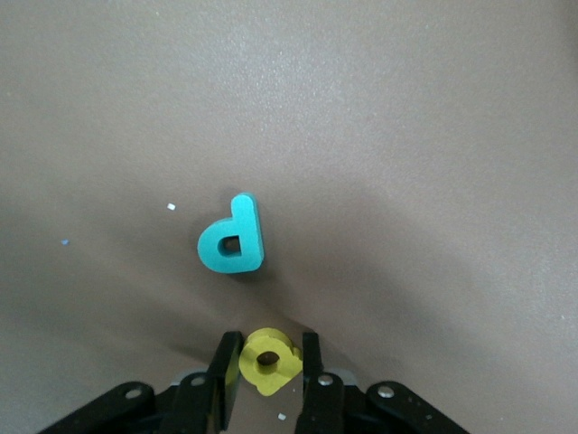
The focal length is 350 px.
the spot at pixel [228, 124] z-depth	14.1 centimetres
how much farther the spot at pixel [559, 393] is than the spot at pixel [268, 33]	2.4 centimetres
depth to the spot at pixel [189, 104]	14.0 centimetres
the spot at pixel [396, 52] distance from viewpoint	13.6 centimetres
distance from the spot at pixel [268, 33] to the spot at pixel [537, 270]	14.9 centimetres
depth at the spot at pixel [343, 246]	14.9 centimetres
depth of the spot at pixel [537, 270]	15.0 centimetres
